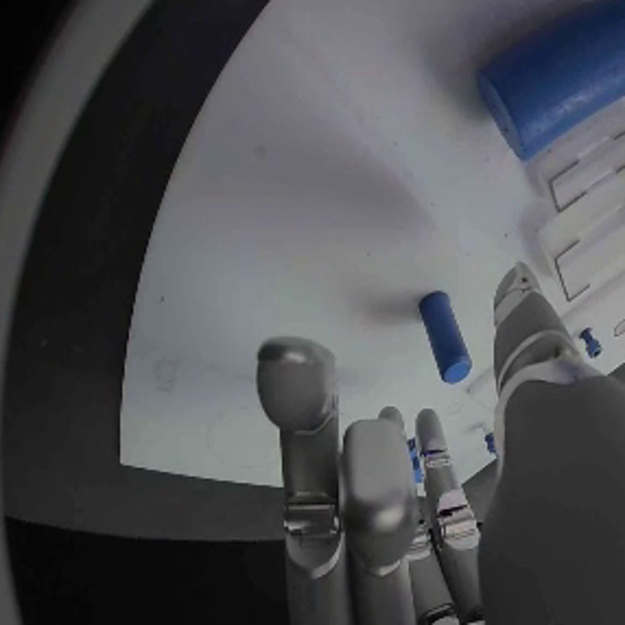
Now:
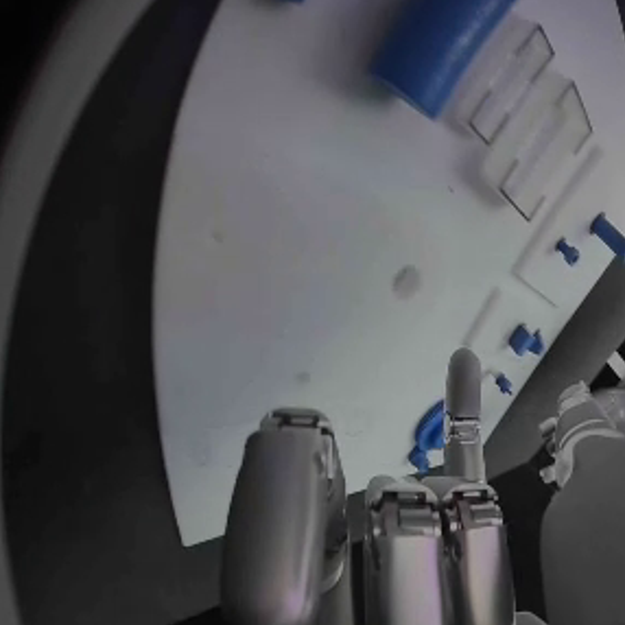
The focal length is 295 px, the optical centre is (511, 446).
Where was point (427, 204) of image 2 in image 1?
[480, 239]
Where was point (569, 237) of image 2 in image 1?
[596, 330]
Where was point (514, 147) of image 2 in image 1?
[580, 225]
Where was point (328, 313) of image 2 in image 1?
[348, 302]
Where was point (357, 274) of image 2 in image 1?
[390, 275]
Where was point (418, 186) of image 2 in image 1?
[478, 218]
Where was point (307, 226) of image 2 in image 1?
[358, 198]
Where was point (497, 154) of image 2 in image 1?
[562, 224]
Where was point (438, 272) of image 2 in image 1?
[467, 311]
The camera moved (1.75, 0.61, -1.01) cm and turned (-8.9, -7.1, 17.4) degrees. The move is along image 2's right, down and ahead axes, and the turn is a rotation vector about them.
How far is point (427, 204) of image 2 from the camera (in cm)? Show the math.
Match in image 1: (480, 239)
Lens distortion: too large to triangulate
Estimated depth ~ 13.2 cm
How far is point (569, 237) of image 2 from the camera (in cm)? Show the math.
Match in image 1: (596, 330)
Lens distortion: too large to triangulate
Estimated depth ~ 23.3 cm
